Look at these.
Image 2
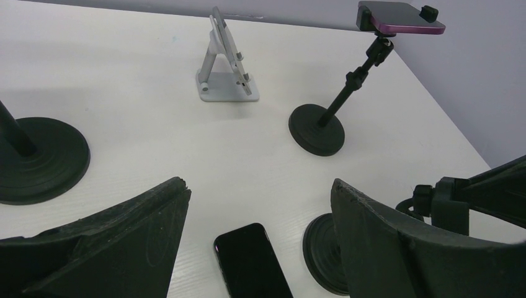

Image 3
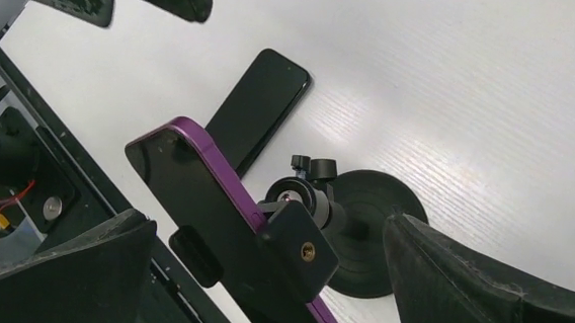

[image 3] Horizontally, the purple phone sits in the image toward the left.
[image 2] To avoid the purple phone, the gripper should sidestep left.
